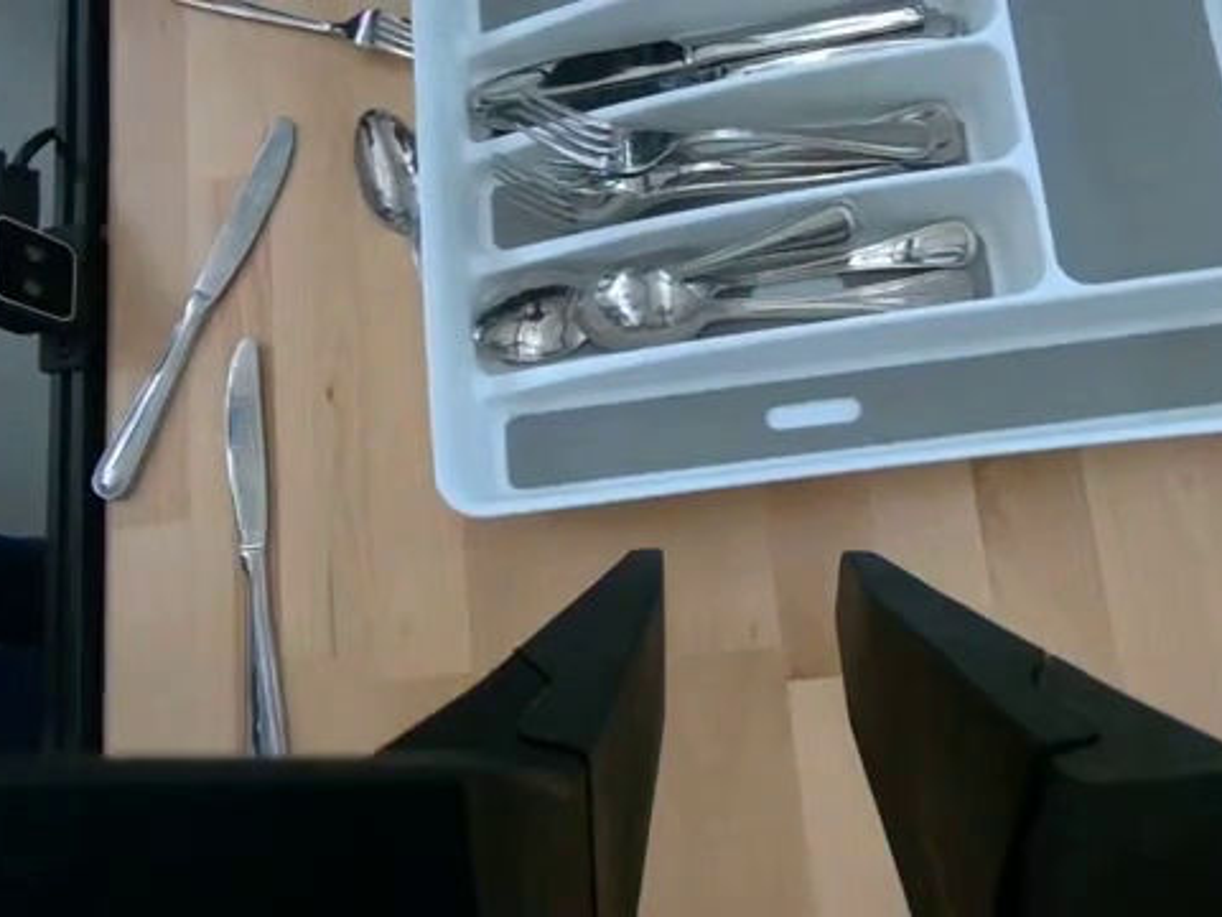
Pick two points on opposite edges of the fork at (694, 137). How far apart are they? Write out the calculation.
Actual size: about 20.8 cm
Endpoints: (527, 133), (962, 144)
Size in the image = sqrt((962 - 527)^2 + (144 - 133)^2) = 435 px
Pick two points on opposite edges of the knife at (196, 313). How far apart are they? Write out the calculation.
Actual size: about 21.5 cm
Endpoints: (103, 498), (291, 125)
Size in the image = sqrt((291 - 103)^2 + (498 - 125)^2) = 418 px
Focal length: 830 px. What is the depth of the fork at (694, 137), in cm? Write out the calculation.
Distance = focal length * actual size / size in the image = 830 * 20.8 / 435 = 39.7 cm
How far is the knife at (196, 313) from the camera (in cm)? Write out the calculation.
Distance = focal length * actual size / size in the image = 830 * 21.5 / 418 = 42.7 cm
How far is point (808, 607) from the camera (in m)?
0.37
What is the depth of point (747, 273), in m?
0.38
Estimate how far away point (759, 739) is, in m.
0.36
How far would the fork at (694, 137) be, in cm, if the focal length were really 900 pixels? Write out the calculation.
Distance = focal length * actual size / size in the image = 900 * 20.8 / 435 = 43.0 cm
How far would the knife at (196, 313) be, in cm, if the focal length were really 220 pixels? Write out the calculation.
Distance = focal length * actual size / size in the image = 220 * 21.5 / 418 = 11.3 cm
